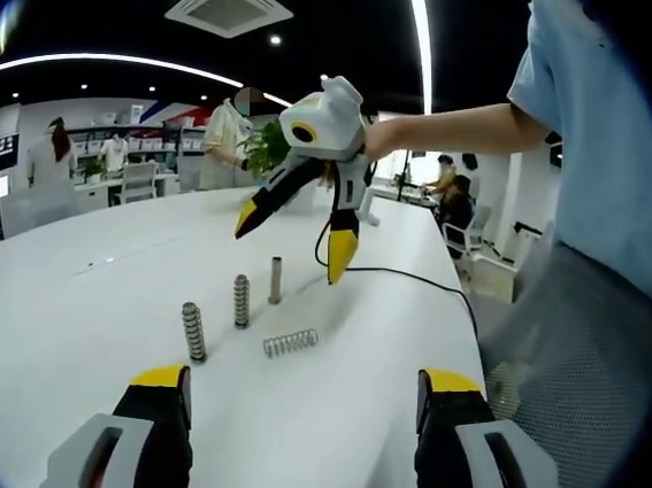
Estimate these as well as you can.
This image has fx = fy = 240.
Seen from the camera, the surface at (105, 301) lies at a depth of 21 cm.
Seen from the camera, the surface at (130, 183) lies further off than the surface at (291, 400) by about 193 cm.
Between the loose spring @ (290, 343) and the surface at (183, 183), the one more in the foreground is the loose spring @ (290, 343).
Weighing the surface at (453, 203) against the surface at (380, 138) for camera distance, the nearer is the surface at (380, 138).
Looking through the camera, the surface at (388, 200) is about 174 cm away.
